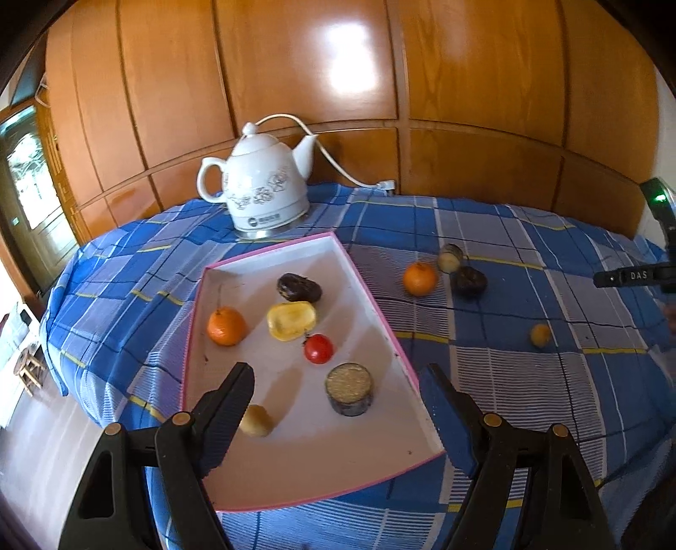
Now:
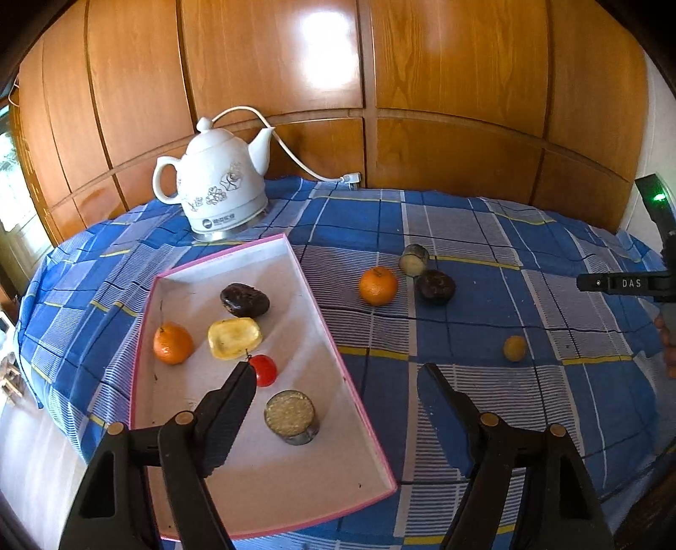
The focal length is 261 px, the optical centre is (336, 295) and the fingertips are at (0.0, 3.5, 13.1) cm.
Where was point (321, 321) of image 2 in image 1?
[373, 306]
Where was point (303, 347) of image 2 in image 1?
[355, 329]
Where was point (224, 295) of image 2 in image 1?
[282, 282]
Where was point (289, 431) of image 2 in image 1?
[349, 398]
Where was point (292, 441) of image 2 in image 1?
[348, 411]
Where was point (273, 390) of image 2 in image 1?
[331, 365]
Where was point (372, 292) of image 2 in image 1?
[416, 283]
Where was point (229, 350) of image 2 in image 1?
[287, 331]
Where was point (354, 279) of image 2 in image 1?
[396, 273]
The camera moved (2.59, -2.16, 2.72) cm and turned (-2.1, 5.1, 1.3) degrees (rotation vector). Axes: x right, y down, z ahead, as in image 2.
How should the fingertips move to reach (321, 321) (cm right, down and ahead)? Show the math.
Match in image 1: (373, 306)
Lens distortion: small
Corrected for the turn = (373, 306) rotated by (2.1, -5.1, -1.3) degrees = (350, 296)
Parallax in x = 350 - 321 = 29 px
Pixels from centre = 350 - 336 = 14 px
Depth = (focal length * move right - pixels from centre * move ahead) / parallax = (261 * 2.59 - 14 * 2.72) / 29 = (675.99 - 38.08) / 29 = 637.91 / 29 = 22.0 cm
Right of the camera = (x - centre x) * depth / focal length = (321 - 336) * 22.0 / 261 = -1.3 cm
Down from the camera = (y - centre y) * depth / focal length = (321 - 295) * 22.0 / 261 = 2.2 cm
Offset = (right, down, depth) - fingertips = (-1.3, 2.2, 22.0) - (0.0, 3.5, 13.1) = (-1.3, -1.3, 8.9) cm
Between the fingers? no
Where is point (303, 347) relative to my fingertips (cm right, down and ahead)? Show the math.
Match in image 1: (355, 329)
Lens distortion: small
Corrected for the turn = (355, 329) rotated by (2.1, -5.1, -1.3) degrees = (332, 319)
Parallax in x = 332 - 303 = 29 px
Pixels from centre = 332 - 336 = -4 px
Depth = (focal length * move right - pixels from centre * move ahead) / parallax = (261 * 2.59 - (-4) * 2.72) / 29 = (675.99 - (-10.88)) / 29 = 686.87 / 29 = 23.7 cm
Right of the camera: about -3.1 cm
Down from the camera: about 4.9 cm
Offset = (right, down, depth) - fingertips = (-3.1, 4.9, 23.7) - (0.0, 3.5, 13.1) = (-3.1, 1.4, 10.6) cm
Between the fingers? no
